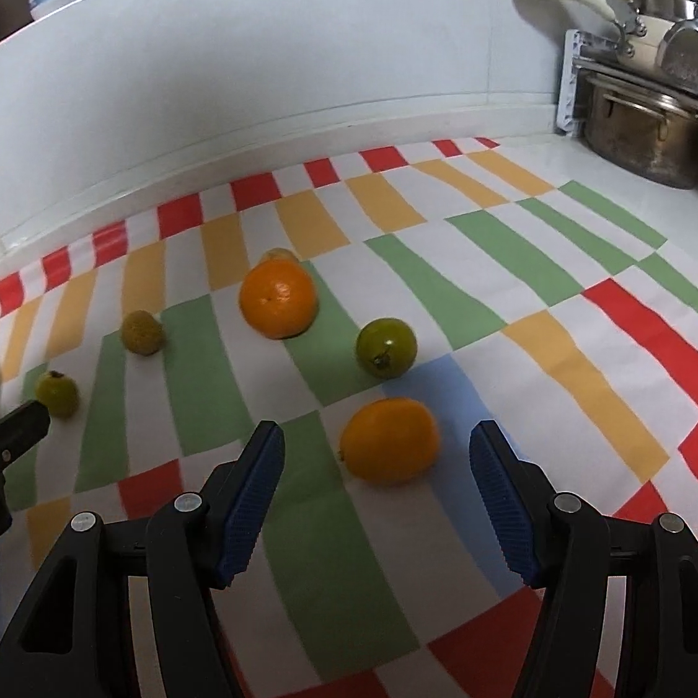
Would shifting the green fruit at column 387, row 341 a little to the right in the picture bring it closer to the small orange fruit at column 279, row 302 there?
no

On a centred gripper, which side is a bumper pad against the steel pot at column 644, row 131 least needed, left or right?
left

